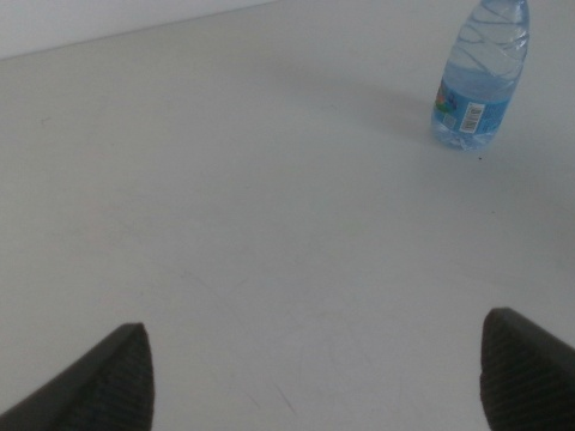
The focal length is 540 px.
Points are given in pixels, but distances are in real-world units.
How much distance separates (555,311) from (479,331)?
0.208 feet

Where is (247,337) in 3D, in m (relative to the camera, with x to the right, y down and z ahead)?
(-0.028, 0.085, 0.379)

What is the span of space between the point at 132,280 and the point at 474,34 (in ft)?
1.10

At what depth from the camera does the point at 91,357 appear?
10.0 centimetres

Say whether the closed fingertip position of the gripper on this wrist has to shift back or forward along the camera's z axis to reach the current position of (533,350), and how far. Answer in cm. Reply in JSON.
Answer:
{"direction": "back", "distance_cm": 2.5}

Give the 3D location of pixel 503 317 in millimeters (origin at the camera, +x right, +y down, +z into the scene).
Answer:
(43, 21, 108)

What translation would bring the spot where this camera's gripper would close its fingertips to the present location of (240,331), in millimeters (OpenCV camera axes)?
(-41, 50, 263)

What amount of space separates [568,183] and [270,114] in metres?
0.29

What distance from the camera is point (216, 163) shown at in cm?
49.7

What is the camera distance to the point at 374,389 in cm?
35.6

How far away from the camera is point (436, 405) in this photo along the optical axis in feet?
1.15

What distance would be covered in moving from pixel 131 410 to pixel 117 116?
0.47 metres

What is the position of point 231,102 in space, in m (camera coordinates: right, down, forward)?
(-0.057, -0.116, 0.560)

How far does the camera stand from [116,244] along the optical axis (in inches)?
16.98

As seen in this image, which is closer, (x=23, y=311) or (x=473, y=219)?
(x=23, y=311)

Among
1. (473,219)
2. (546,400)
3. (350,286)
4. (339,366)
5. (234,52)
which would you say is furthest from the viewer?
(234,52)

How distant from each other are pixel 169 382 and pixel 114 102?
31.2cm

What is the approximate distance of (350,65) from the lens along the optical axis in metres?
0.61

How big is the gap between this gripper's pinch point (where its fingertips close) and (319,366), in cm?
25.7

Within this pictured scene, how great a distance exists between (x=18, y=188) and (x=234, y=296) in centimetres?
21.6

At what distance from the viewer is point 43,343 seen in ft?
1.22

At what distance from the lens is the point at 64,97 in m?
0.55

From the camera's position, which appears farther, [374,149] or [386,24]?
[386,24]

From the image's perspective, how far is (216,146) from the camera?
51.4cm

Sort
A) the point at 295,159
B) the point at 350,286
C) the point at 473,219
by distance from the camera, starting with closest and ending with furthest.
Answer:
the point at 350,286 → the point at 473,219 → the point at 295,159

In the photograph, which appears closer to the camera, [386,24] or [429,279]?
[429,279]

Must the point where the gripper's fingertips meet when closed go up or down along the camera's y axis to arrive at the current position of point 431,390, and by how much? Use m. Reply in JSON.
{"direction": "down", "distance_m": 0.085}
